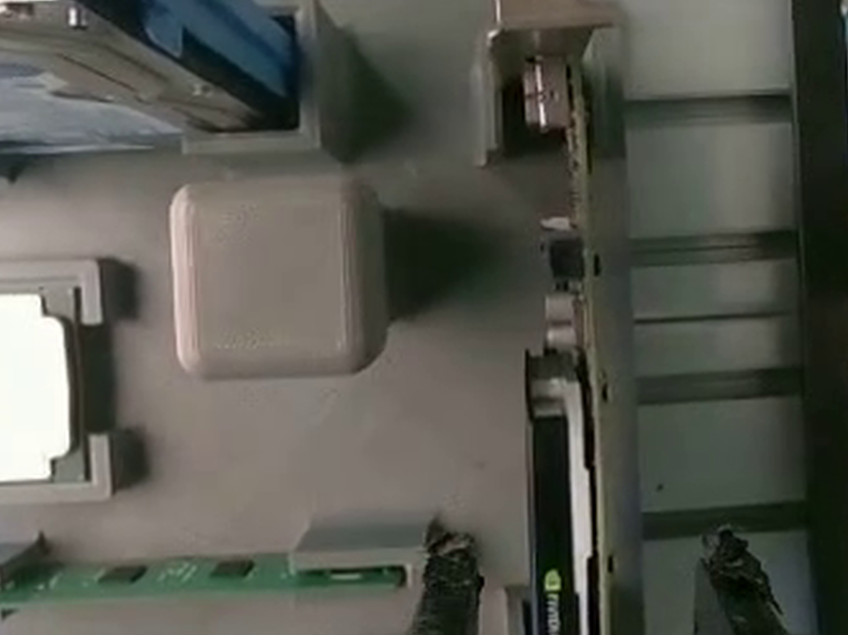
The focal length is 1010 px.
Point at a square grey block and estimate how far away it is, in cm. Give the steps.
Pixel: (280, 254)
Opposite edges: (176, 281), (383, 270)
Apparent size = sqrt((383 - 176)**2 + (281 - 270)**2) = 207 px
Real size ~ 2.9 cm
Distance = focal length * real size / apparent size = 1010 * 2.9 / 207 = 14.1 cm
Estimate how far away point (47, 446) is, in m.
0.265
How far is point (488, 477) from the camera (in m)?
0.287
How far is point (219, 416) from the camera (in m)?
0.283
